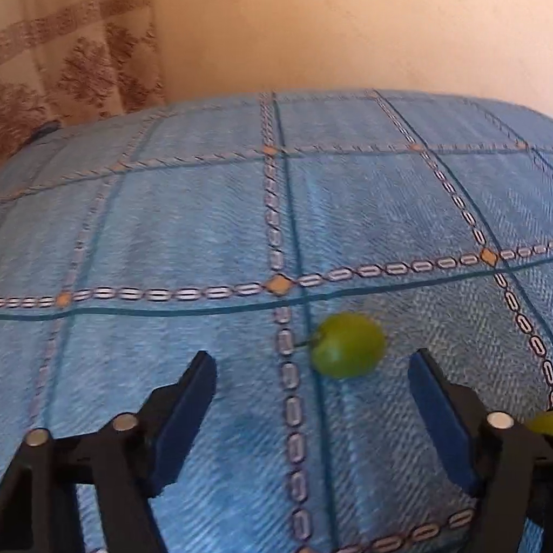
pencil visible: N
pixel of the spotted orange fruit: not in the image
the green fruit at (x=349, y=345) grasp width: 3.2 centimeters
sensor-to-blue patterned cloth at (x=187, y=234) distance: 18.7 centimeters
